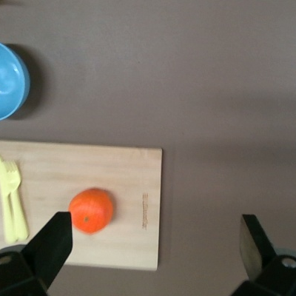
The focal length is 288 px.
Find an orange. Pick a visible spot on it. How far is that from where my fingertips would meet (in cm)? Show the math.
Where the fingertips would meet: at (156, 230), depth ≈ 16.4 cm
Orange: at (92, 210), depth ≈ 47.4 cm
Ahead = object depth − fingertip depth = 47.4 − 16.4 = 31.0 cm
Right of the fingertips ≈ -12.7 cm
Down from the fingertips ≈ 8.5 cm
Total distance = √(ahead² + right² + down²) = √(31.0² + (-12.7)² + 8.5²) = 34.6 cm
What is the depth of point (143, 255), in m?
0.544
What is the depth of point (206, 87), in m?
0.498
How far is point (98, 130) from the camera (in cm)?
51.6
